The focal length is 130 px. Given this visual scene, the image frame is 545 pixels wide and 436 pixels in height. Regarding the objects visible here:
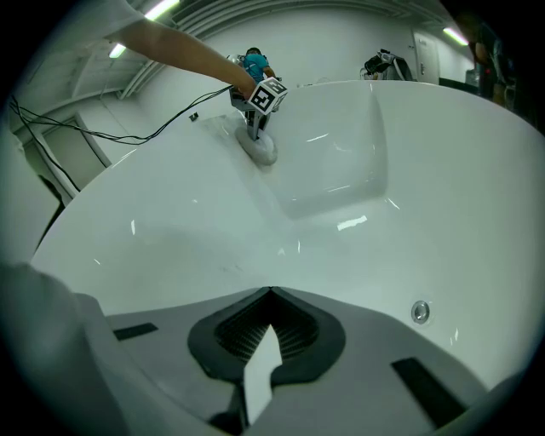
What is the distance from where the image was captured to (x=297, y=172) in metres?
0.54

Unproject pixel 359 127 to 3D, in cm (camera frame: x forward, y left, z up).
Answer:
(40.2, -36.3, 39.2)

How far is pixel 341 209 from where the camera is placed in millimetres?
505

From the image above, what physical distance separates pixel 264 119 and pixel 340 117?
308mm

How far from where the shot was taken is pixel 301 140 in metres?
0.47

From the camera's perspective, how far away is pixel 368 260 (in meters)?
0.35

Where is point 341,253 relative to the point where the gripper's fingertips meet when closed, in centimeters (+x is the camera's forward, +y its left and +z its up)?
(29.4, -24.3, -5.3)

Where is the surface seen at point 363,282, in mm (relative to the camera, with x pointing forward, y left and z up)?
(321, -274, -181)

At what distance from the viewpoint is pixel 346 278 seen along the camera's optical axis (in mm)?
347

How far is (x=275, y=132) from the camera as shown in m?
0.46

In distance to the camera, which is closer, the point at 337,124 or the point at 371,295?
the point at 371,295

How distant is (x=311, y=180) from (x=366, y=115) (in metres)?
0.38

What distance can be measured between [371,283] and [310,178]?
18.28 inches

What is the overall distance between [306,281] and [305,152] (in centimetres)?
49.2

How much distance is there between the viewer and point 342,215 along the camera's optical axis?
0.49 metres

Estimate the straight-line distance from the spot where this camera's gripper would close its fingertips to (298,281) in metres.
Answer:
0.32

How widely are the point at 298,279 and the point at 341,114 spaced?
0.64 metres

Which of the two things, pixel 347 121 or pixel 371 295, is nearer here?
pixel 371 295

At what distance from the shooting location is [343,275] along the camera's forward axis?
0.35 meters

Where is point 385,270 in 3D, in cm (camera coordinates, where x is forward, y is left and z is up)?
(31.2, -35.3, -15.0)

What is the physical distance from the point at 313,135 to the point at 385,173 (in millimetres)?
346

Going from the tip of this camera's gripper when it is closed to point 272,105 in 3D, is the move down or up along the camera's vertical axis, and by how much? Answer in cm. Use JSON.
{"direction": "up", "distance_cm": 35.7}

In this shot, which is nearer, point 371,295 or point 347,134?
point 371,295

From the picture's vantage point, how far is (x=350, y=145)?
1.468 feet
